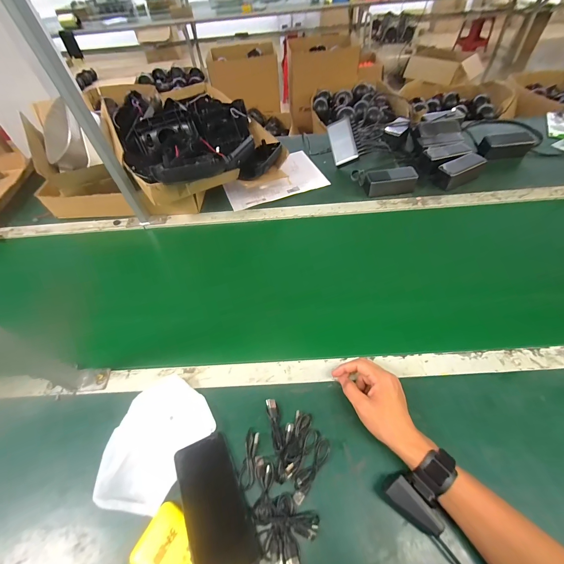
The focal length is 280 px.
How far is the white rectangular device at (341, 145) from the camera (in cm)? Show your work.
Opposite edges: (336, 121), (348, 162)
Physical size ≈ 12.8 cm
Size in pixels = sqrt((348 - 336)^2 + (162 - 121)^2) = 43 px
Distance from the camera = focal length * physical size / size in pixels = 280 * 12.8 / 43 = 83.3 cm
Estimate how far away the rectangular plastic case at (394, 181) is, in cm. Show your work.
Opposite edges: (363, 185), (418, 178)
Physical size ≈ 15.0 cm
Size in pixels = sqrt((418 - 363)^2 + (185 - 178)^2) = 55 px
Distance from the camera = focal length * physical size / size in pixels = 280 * 15.0 / 55 = 76.4 cm
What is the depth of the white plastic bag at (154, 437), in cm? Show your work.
Opposite edges: (191, 386), (103, 509)
Physical size ≈ 22.6 cm
Size in pixels = sqrt((191 - 103)^2 + (509 - 386)^2) = 151 px
Distance from the camera = focal length * physical size / size in pixels = 280 * 22.6 / 151 = 41.9 cm
